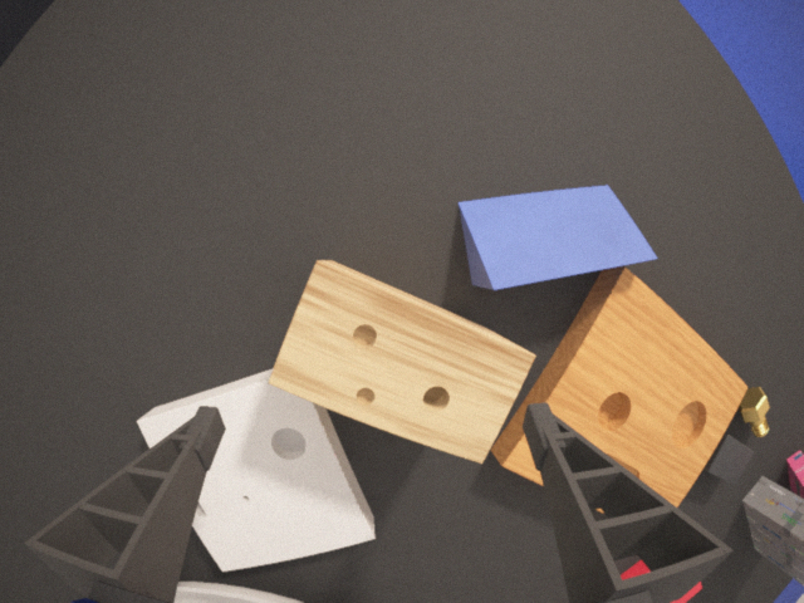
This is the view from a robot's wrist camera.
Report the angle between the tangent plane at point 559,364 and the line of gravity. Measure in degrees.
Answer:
0 degrees.
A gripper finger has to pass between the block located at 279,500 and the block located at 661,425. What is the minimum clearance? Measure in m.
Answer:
0.082 metres.
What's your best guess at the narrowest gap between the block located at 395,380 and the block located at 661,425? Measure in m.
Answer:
0.040 metres.
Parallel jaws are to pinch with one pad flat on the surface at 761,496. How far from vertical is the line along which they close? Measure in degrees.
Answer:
90 degrees.
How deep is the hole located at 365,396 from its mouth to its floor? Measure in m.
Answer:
0.004 metres.
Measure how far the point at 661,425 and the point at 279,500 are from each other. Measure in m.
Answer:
0.239 metres.
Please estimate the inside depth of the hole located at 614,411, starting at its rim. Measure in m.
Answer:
0.013 metres.
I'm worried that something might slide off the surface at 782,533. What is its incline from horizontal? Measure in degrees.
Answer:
90 degrees.
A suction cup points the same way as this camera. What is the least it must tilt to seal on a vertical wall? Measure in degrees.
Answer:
82 degrees.
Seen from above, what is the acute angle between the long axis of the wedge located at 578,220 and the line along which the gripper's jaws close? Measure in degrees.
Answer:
9 degrees.
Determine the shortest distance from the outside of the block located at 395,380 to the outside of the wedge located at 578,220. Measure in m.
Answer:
0.019 metres.
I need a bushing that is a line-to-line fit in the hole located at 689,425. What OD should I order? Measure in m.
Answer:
0.035 metres.
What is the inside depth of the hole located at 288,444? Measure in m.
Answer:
0.009 metres.
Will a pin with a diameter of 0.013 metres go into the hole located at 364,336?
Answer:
No.
